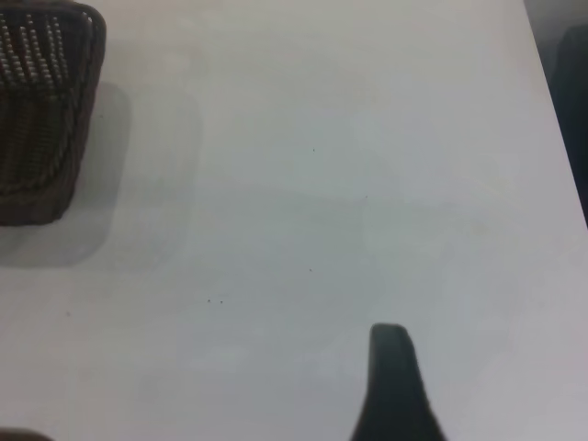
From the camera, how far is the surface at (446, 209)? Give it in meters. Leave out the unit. 0.51
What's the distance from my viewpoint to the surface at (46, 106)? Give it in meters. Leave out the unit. 0.52
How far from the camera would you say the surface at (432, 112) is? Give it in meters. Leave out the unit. 0.57
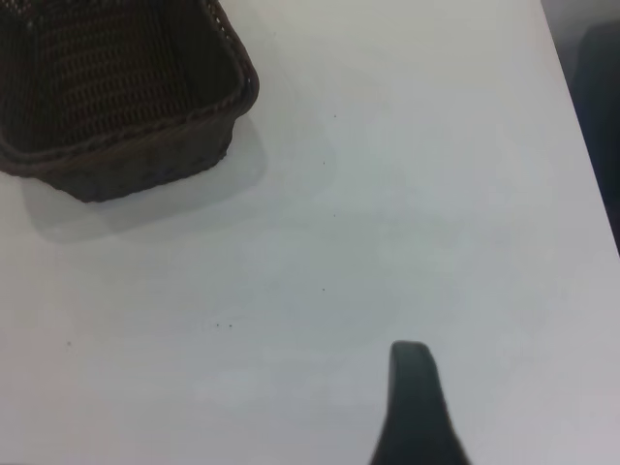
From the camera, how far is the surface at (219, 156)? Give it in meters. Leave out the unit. 0.51
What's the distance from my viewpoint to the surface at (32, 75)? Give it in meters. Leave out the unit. 0.52
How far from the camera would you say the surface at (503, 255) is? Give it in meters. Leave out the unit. 0.49
